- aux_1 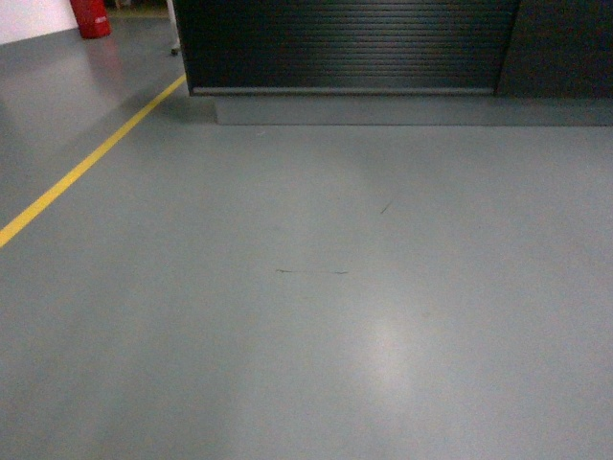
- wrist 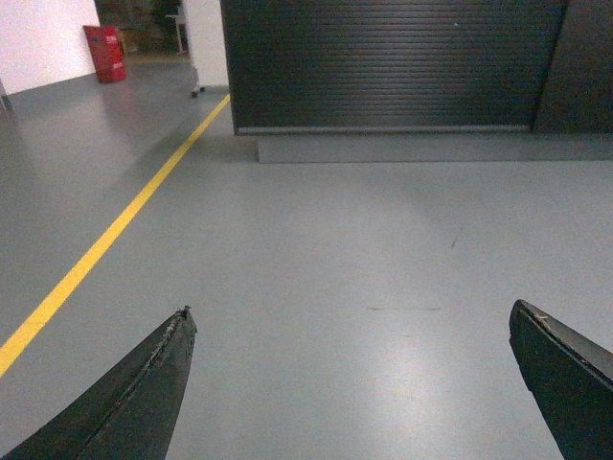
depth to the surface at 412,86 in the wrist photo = 1514mm.
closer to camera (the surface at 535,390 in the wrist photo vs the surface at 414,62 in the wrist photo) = The surface at 535,390 in the wrist photo.
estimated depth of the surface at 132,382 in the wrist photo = 74mm.
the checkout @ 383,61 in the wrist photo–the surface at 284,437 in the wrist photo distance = 1339mm.
